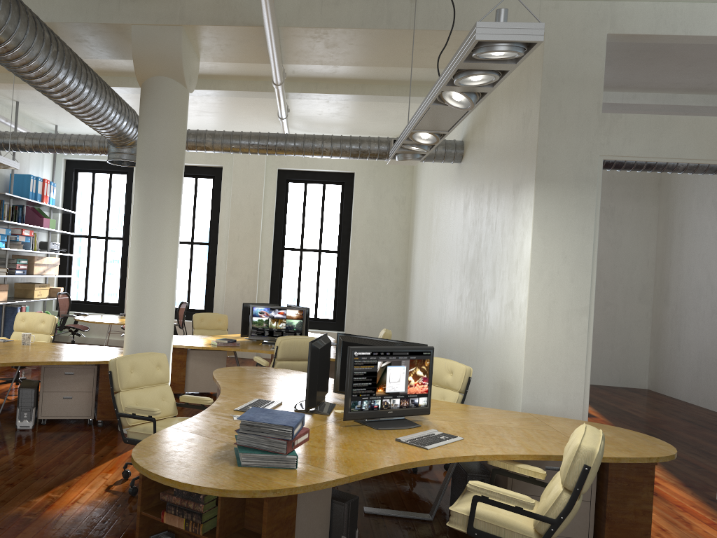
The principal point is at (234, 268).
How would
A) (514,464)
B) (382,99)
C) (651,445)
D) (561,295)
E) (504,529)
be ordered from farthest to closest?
(382,99), (561,295), (651,445), (514,464), (504,529)

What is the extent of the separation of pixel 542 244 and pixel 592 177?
74 cm

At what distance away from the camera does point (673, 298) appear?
448 inches

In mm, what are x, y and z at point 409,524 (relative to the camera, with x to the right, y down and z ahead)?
(1277, 1856, 4516)

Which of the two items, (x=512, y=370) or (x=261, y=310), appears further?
(x=261, y=310)

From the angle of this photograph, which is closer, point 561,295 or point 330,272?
point 561,295

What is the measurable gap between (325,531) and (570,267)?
3.57 metres

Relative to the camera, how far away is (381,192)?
1266cm

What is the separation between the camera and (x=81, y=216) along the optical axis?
62.1ft

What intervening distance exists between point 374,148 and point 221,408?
529cm

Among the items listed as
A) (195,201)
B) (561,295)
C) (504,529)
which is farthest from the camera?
(195,201)

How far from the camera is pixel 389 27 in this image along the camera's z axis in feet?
19.3

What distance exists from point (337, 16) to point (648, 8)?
2.79 metres

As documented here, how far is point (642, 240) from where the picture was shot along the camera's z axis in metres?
12.1

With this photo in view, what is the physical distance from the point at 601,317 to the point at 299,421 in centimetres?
1113

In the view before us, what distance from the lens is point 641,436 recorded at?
4543 millimetres

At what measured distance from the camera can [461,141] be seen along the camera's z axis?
338 inches

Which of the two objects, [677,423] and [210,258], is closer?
[677,423]

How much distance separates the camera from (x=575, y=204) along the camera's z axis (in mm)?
5675

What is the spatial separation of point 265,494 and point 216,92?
274 inches

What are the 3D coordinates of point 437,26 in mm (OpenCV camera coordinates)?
(1912, -2273, 5834)

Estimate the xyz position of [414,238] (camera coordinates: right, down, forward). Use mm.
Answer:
(3473, -589, 12002)

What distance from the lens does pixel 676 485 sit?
5.90m
